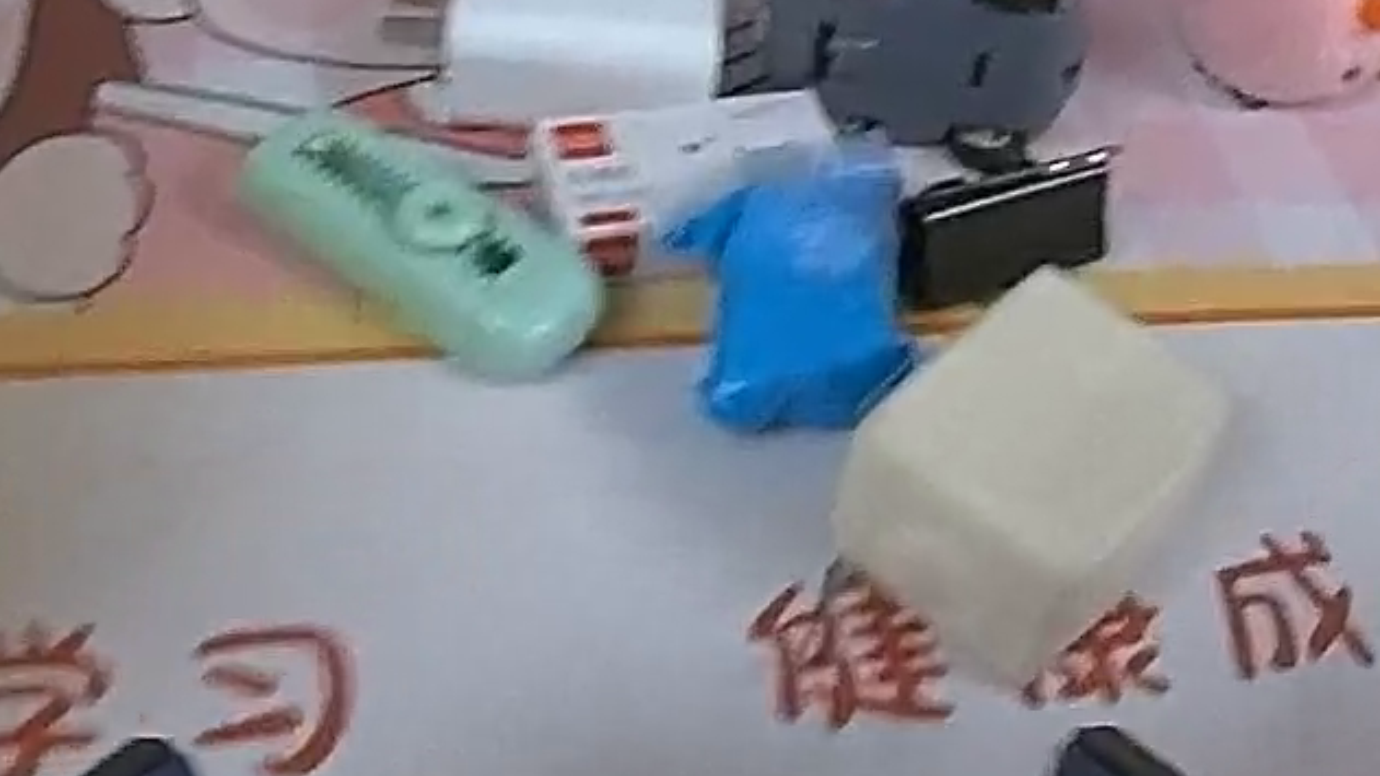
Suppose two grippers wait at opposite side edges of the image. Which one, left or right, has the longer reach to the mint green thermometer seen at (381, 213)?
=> right
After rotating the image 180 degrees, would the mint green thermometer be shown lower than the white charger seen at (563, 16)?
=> no
